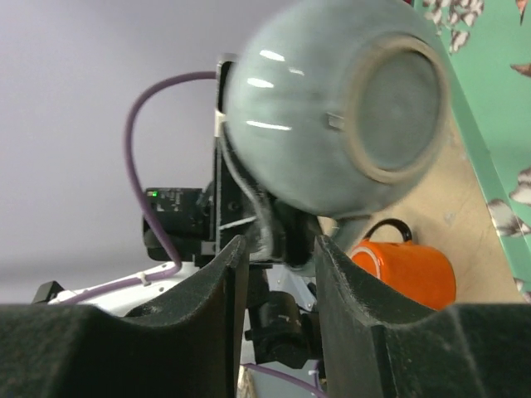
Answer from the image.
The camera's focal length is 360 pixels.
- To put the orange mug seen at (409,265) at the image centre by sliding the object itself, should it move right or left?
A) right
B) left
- B
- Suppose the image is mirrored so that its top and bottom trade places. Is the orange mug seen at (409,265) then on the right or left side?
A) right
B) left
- A
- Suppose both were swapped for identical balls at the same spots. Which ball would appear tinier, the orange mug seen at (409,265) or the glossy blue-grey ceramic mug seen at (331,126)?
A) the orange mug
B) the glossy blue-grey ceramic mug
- A
